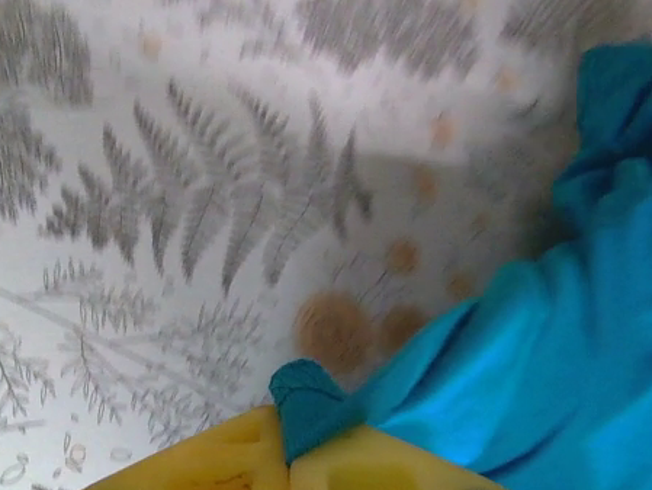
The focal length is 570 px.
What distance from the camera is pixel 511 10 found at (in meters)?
0.364

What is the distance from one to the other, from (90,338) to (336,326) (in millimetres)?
112

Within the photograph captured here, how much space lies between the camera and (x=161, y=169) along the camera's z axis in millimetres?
247

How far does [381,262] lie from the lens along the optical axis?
291mm

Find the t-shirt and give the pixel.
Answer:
(594, 358)

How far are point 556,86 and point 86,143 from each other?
291 mm

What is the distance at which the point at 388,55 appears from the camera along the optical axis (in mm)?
314

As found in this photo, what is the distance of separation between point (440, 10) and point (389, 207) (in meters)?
0.129

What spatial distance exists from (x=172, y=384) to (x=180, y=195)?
82mm

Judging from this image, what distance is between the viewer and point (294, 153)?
27.9 cm

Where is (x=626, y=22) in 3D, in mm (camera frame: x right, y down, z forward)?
(214, -159, 415)

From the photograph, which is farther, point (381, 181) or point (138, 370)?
point (381, 181)

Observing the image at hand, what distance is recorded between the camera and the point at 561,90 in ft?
1.221

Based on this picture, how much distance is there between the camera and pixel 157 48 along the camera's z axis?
25.5cm

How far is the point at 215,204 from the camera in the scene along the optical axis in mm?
256

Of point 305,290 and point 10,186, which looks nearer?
point 10,186

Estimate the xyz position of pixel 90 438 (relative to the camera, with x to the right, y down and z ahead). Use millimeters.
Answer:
(-93, 77, 219)

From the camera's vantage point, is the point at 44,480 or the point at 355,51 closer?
the point at 44,480
